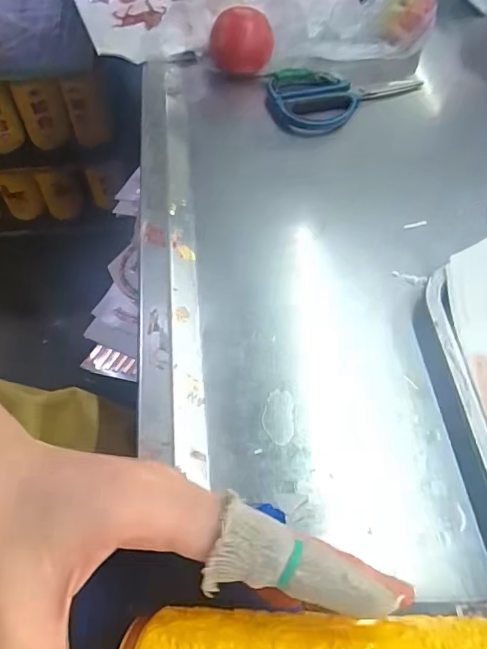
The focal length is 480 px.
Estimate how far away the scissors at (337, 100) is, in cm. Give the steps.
Edge pixels: (268, 78), (421, 88)
True size parallel to the image plane: about 15.2 cm
Size in the image = sqrt((421 - 268)^2 + (88 - 78)^2) = 153 px
Depth = focal length * true size / size in the image = 480 * 15.2 / 153 = 47.7 cm
